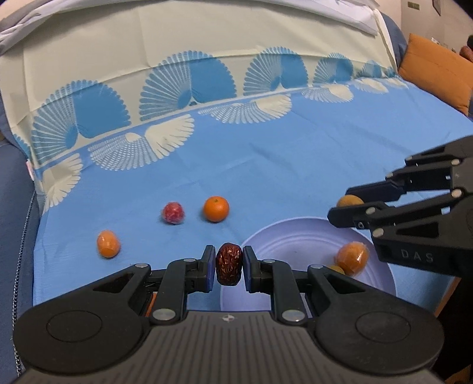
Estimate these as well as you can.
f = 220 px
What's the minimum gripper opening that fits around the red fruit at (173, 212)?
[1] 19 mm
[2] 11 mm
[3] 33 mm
[3] 33 mm
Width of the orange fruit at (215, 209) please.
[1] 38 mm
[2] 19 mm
[1] 38 mm
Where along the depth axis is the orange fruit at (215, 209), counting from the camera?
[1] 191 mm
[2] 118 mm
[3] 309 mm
[3] 309 mm
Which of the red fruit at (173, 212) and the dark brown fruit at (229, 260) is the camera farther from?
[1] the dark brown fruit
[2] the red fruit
[2] the red fruit
